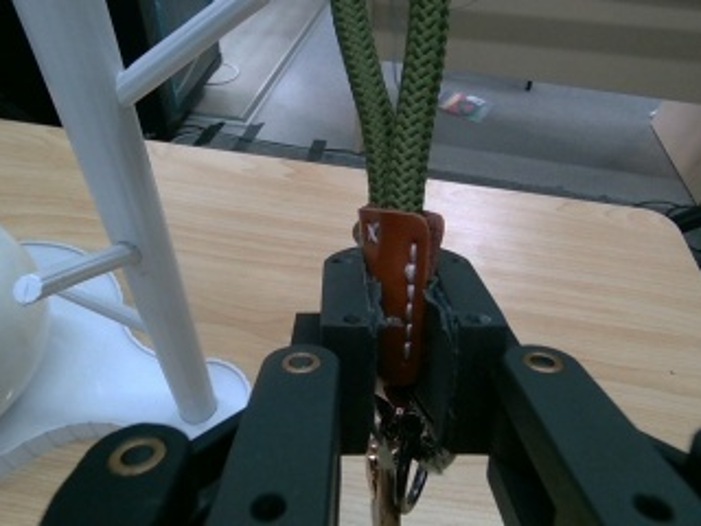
Along the optical axis, what's the offset from point (347,345) to point (699,294)?
My estimate is 27.1 cm.
please estimate depth for point (224,498)
The depth is 4.9 cm.
I'd like the distance from the camera to point (64,382).
Depth: 25.9 cm.
